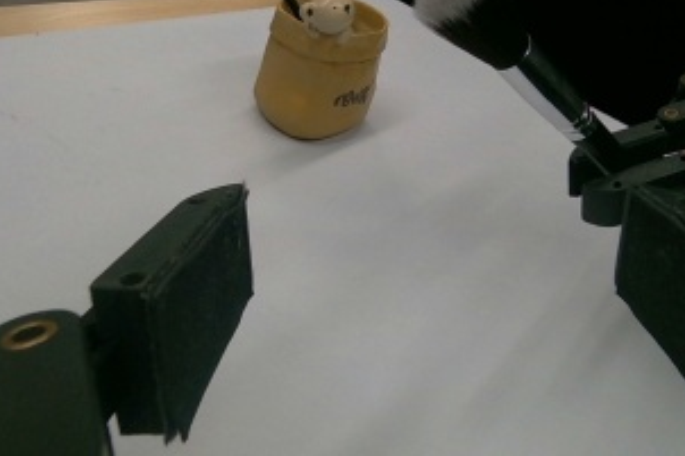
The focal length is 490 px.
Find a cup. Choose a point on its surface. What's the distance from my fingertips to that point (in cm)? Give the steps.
Where the fingertips would meet: pixel (425, 216), depth: about 11.4 cm
Cup: pixel (314, 87), depth: about 31.3 cm
Ahead = object depth - fingertip depth = 31.3 - 11.4 = 19.9 cm
Right of the fingertips: about -5.4 cm
Down from the fingertips: about -6.9 cm
Straight-line distance = sqrt(ahead^2 + right^2 + down^2) = sqrt(19.9^2 + (-5.4)^2 + (-6.9)^2) = 21.7 cm
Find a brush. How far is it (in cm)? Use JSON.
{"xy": [466, 5], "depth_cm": 12.1}
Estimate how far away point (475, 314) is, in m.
0.255
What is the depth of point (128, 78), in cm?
34.4
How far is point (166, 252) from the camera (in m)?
0.072
